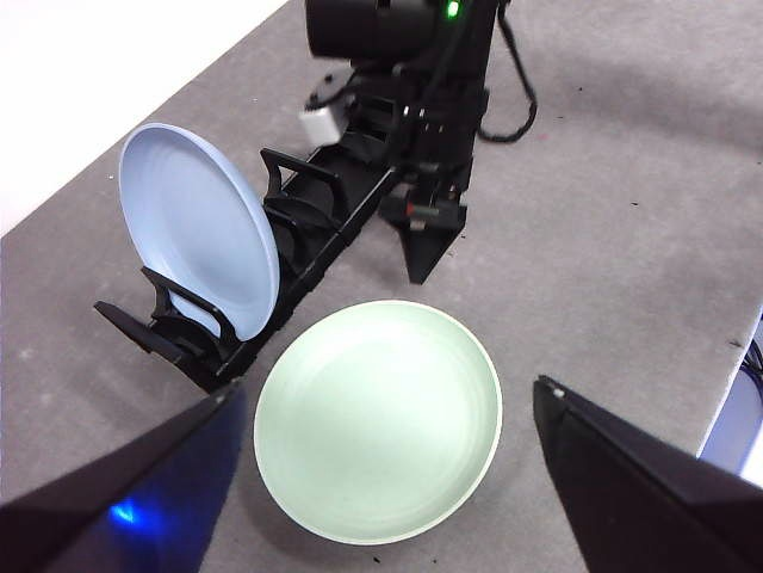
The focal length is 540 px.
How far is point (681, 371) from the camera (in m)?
0.42
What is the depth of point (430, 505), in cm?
39.1
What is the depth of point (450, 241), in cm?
45.8
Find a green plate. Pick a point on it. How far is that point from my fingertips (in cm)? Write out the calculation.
Where the fingertips would meet: pixel (390, 397), depth ≈ 13.3 cm
Green plate: pixel (377, 418), depth ≈ 44.9 cm
Forward = object depth − fingertip depth = 44.9 − 13.3 = 31.6 cm
Right of the fingertips ≈ -1.1 cm
Down from the fingertips ≈ 8.2 cm
Distance = √(forward² + right² + down²) = √(31.6² + (-1.1)² + 8.2²) = 32.7 cm
